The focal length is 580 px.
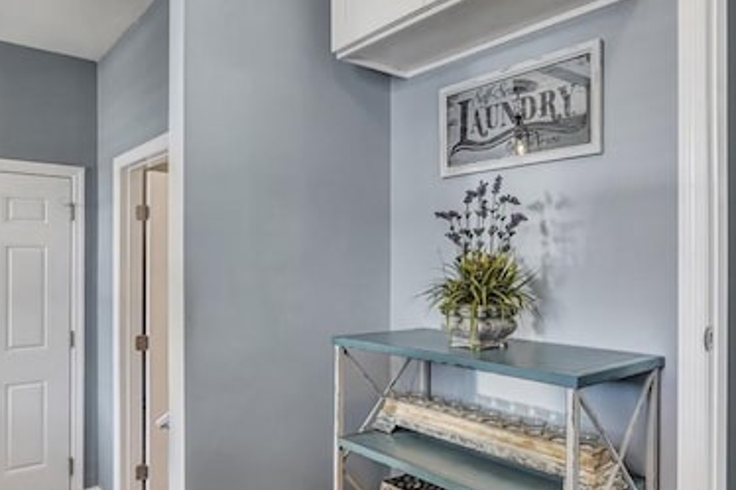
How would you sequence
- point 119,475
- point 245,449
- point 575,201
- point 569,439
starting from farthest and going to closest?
1. point 119,475
2. point 245,449
3. point 575,201
4. point 569,439

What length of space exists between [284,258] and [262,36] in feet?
2.71

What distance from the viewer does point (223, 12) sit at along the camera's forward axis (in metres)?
2.16

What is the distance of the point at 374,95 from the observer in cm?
253

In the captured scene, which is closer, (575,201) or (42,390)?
(575,201)

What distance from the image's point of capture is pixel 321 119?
2373mm

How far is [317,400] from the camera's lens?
2.35 m

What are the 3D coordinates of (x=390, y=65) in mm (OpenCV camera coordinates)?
(105, -721, 2387)

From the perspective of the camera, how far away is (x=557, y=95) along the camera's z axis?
6.00 ft

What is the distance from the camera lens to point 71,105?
12.3 ft

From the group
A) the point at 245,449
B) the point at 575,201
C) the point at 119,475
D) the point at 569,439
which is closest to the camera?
the point at 569,439

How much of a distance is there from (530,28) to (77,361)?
316cm

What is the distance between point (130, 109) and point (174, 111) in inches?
55.3

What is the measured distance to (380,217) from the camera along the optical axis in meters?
2.52

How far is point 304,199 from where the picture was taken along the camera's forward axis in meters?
2.33

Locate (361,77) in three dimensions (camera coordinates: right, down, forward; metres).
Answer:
(-0.01, -0.70, 2.49)

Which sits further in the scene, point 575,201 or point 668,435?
point 575,201

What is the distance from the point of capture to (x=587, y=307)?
5.68 feet

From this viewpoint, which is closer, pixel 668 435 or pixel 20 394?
pixel 668 435

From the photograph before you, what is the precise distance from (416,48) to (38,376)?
2.86 m

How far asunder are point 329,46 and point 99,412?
2567 millimetres

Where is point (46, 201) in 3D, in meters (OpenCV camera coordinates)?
(-1.81, -0.24, 3.64)

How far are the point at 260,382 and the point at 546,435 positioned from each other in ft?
3.55
